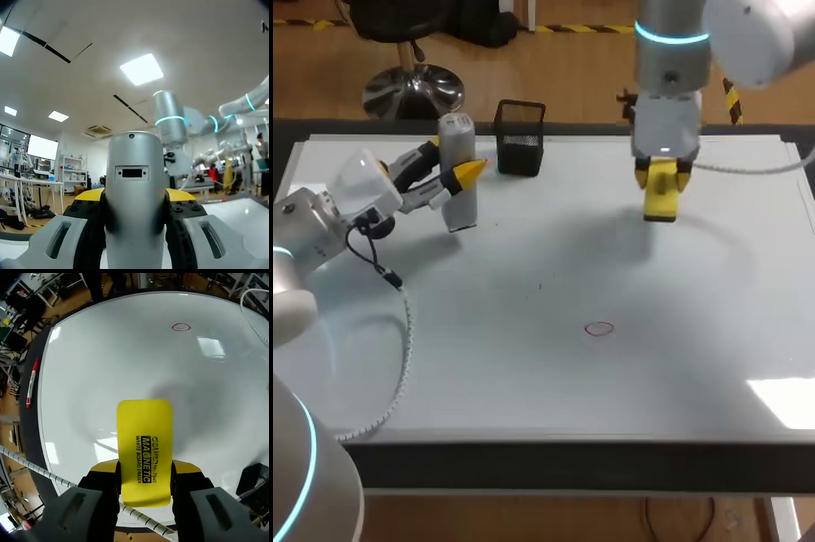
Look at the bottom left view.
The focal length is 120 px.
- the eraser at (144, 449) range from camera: 8.8 cm.
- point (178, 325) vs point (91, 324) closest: Point (178, 325).
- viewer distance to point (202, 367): 17.6 cm.
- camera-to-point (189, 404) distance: 17.6 cm.
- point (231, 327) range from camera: 16.7 cm.
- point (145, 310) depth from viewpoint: 20.5 cm.
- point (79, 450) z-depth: 20.1 cm.
